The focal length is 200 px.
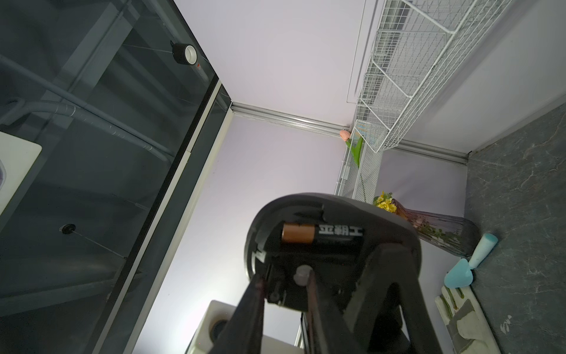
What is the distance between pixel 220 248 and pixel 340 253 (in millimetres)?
742

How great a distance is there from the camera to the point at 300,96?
2.324 ft

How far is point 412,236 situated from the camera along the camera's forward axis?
10.3 cm

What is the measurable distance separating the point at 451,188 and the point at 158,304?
1.11 metres

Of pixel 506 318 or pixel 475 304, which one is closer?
pixel 506 318

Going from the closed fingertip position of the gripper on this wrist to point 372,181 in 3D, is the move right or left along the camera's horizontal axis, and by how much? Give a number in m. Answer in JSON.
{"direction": "right", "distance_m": 0.268}

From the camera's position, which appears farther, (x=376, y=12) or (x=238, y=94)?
(x=238, y=94)

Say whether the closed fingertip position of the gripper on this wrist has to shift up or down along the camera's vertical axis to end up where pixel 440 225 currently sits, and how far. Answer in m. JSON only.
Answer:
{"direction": "down", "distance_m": 0.091}

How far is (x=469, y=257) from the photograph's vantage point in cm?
53.7

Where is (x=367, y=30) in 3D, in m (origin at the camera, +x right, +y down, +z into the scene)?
(0.179, -0.283, 0.427)

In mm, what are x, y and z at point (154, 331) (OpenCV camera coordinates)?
(-457, 521, 696)

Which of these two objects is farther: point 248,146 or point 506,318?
point 248,146

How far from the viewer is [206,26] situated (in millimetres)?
584

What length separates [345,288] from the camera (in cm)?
9.9

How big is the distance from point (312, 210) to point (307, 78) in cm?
59.7

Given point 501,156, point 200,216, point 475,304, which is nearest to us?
point 475,304

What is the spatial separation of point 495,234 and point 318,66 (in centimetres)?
59.6

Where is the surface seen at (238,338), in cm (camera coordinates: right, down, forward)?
(-1.5, 4.9, 6.2)

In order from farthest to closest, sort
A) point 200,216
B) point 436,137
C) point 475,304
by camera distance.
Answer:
point 200,216 → point 436,137 → point 475,304

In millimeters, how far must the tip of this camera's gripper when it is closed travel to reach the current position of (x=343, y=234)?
36

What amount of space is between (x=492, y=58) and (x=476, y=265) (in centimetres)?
45.7

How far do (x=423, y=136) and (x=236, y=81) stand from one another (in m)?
0.71

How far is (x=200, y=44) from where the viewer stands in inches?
26.17

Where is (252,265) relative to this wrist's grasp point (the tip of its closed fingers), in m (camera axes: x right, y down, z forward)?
(-0.016, -0.008, 0.003)

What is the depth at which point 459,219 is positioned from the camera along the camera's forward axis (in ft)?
1.85

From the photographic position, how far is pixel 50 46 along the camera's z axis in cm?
151.1

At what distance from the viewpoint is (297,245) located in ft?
0.32
